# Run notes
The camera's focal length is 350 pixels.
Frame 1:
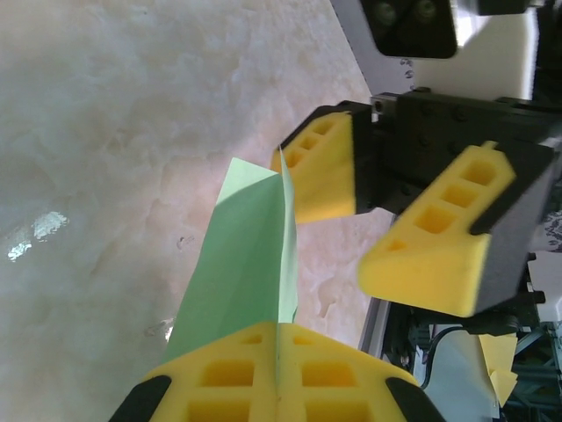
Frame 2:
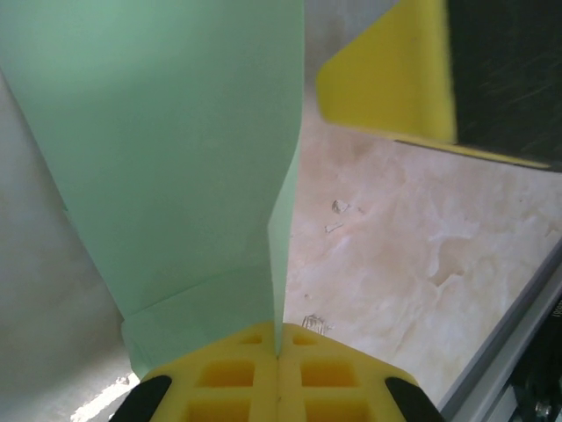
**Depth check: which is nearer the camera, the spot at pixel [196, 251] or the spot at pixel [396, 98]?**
spot at pixel [396, 98]

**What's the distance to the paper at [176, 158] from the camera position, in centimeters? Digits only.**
12.2

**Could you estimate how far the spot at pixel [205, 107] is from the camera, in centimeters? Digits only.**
12.8

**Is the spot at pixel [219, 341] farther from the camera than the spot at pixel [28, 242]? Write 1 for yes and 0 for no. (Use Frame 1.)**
0

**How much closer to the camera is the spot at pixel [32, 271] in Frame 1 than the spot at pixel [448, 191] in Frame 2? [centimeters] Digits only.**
6.3

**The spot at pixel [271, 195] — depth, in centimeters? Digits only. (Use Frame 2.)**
14.4

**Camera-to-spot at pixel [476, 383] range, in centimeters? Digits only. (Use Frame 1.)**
68.9

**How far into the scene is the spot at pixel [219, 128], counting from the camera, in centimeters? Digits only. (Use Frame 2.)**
13.1

